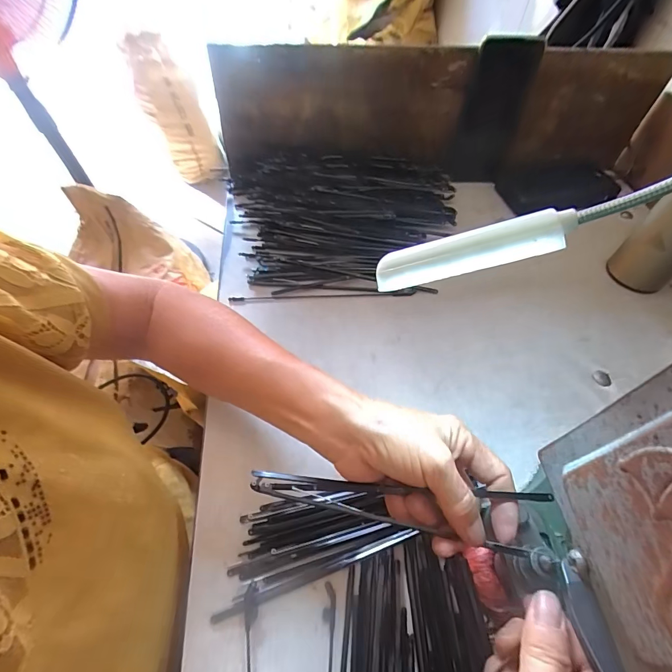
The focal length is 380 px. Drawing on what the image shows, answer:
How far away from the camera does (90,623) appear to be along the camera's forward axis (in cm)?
18.9

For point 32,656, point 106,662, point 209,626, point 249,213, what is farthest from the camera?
point 249,213

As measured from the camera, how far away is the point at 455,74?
1.579 feet

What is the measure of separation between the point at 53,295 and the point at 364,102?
47.2cm

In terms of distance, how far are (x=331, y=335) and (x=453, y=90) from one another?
0.374m

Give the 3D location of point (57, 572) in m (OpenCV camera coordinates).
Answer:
(-0.137, 0.116, 0.184)

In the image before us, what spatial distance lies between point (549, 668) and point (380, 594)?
113mm

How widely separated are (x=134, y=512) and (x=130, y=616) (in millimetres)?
53

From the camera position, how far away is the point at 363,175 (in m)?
0.497

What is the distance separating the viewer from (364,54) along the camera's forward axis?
0.453m

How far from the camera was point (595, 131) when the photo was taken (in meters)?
0.566

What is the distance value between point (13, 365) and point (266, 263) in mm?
276

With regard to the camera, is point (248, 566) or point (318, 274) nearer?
point (248, 566)

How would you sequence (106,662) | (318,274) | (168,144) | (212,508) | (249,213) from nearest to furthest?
(106,662), (212,508), (318,274), (249,213), (168,144)

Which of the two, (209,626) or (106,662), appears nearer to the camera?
(106,662)

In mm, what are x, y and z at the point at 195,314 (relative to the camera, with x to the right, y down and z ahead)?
(-107, -17, 286)

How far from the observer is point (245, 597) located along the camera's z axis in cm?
26.1

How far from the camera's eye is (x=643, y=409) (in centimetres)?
12.0

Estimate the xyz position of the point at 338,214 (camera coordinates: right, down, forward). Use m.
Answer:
(0.003, -0.151, 0.469)

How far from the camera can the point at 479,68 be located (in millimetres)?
462

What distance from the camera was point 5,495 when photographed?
0.172 m

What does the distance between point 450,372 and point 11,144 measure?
1342 mm

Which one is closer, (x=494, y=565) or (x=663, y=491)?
(x=663, y=491)
